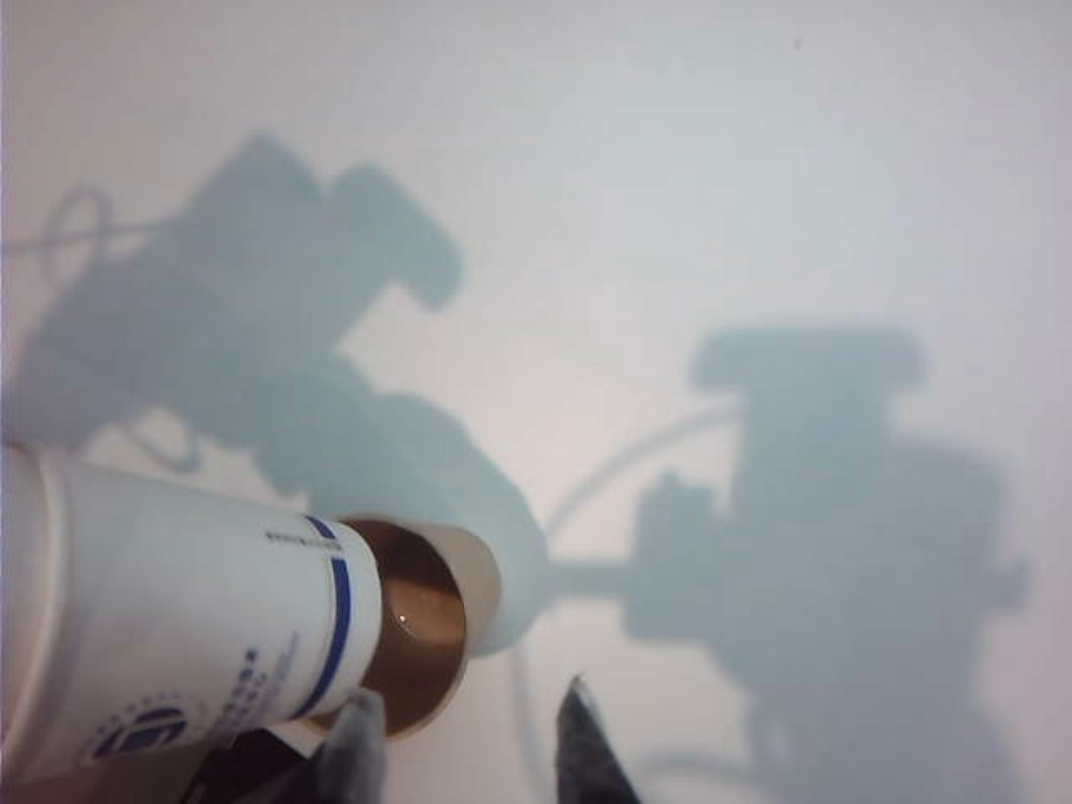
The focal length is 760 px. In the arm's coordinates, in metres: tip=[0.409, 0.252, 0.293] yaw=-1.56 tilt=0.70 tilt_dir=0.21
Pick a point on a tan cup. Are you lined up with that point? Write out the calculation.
Tan cup: pixel (427, 612)
Where the gripper would land if it went straight down: (620, 558)
Error right in the image ≈ -0.085 m
Error up in the image ≈ -0.026 m
Image right, in the arm's axes = (cos(yaw), sin(yaw)) = (cos(-1.56), sin(-1.56)) = (0.011, -1.000)
Image up, in the arm's axes = (-sin(yaw), cos(yaw)) = (1.000, 0.011)
Move = error right * image right + error up * image up = -0.085 * (0.011, -1.000) + (-0.026) * (1.000, 0.011) = (-0.027, 0.085) m
Target = tip + move = (0.409, 0.252) + (-0.027, 0.085) = (0.382, 0.337) m
Length of the move = sqrt((-0.027)^2 + 0.085^2) = 0.089 m
Lined up (within 0.02 m)? 0.089 >= 0.02, so no
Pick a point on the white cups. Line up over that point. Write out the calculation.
White cups: pixel (170, 628)
Where the gripper would land if it went straight down: (620, 558)
Error right in the image ≈ -0.077 m
Error up in the image ≈ -0.003 m
Image right, in the arm's axes = (cos(yaw), sin(yaw)) = (cos(-1.56), sin(-1.56)) = (0.011, -1.000)
Image up, in the arm's axes = (-sin(yaw), cos(yaw)) = (1.000, 0.011)
Move = error right * image right + error up * image up = -0.077 * (0.011, -1.000) + (-0.003) * (1.000, 0.011) = (-0.004, 0.077) m
Target = tip + move = (0.409, 0.252) + (-0.004, 0.077) = (0.405, 0.329) m
Length of the move = sqrt((-0.004)^2 + 0.077^2) = 0.077 m
Lined up to begin with (within 0.02 m)? 0.077 >= 0.02, so no
